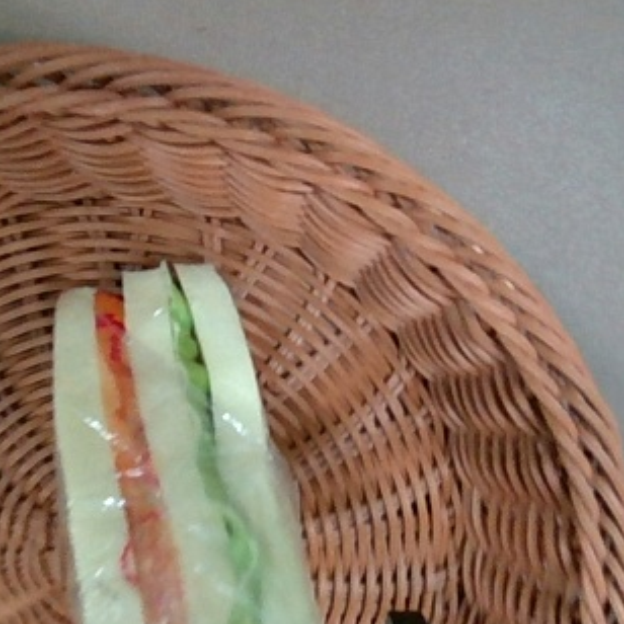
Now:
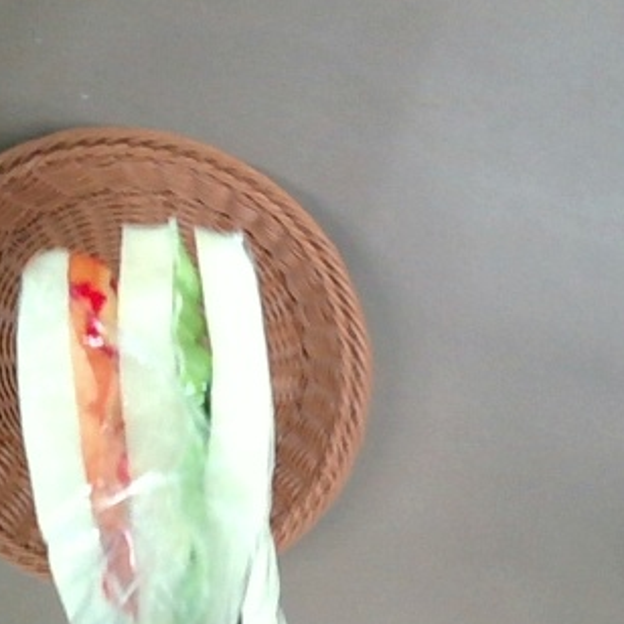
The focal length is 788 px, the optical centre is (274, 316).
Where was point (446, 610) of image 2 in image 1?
out of view
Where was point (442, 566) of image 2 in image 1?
out of view
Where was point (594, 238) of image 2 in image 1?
out of view
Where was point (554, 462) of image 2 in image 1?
out of view
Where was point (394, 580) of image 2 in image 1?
out of view
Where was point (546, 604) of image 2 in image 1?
out of view
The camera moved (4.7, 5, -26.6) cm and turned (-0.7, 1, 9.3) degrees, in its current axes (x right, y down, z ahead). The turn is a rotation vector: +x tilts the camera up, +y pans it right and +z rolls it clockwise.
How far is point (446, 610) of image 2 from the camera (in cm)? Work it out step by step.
Match in image 1: out of view, so can't triangulate
Depth ≈ 57.0 cm
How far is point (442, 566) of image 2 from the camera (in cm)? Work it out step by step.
Match in image 1: out of view, so can't triangulate
Depth ≈ 56.2 cm
